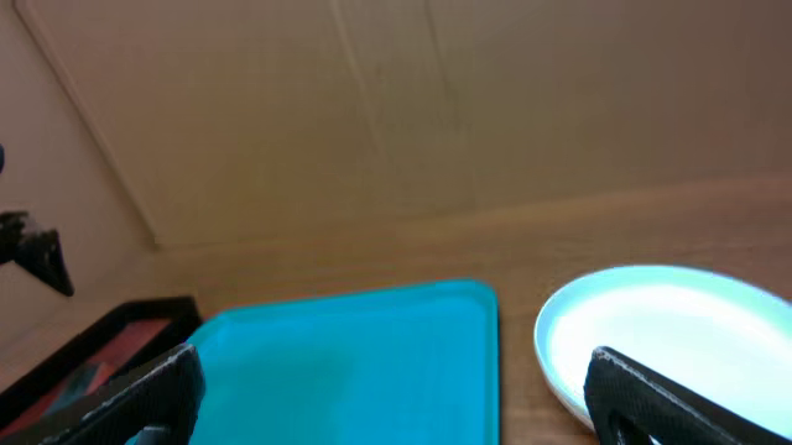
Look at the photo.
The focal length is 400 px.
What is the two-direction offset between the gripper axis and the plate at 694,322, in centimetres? Right 24.6 centimetres and down 13.9 centimetres
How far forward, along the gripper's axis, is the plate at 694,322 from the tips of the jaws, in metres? Approx. 0.191 metres
